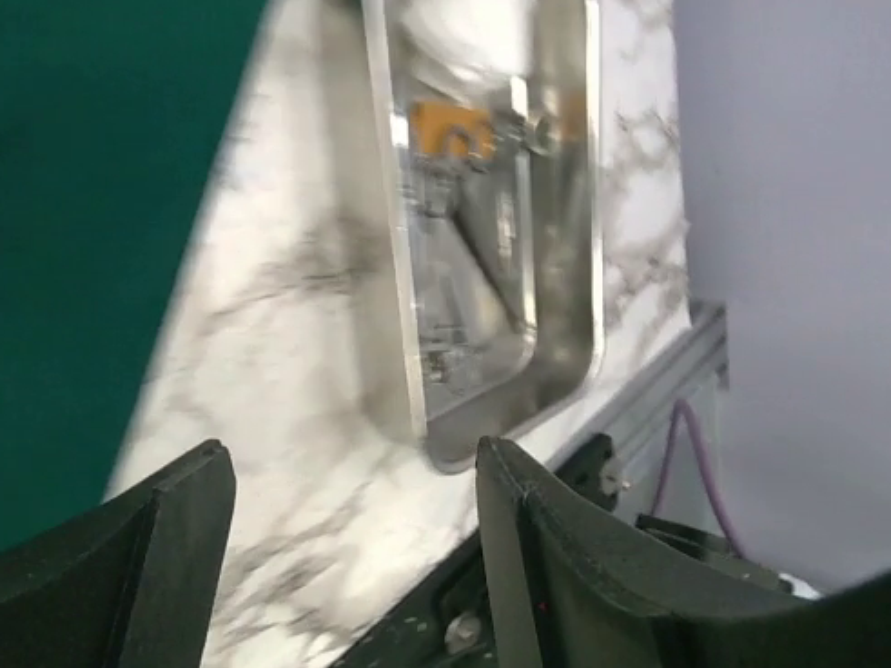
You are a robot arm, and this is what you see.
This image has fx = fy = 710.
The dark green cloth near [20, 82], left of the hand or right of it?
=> left
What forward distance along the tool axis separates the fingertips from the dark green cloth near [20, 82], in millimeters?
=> 131
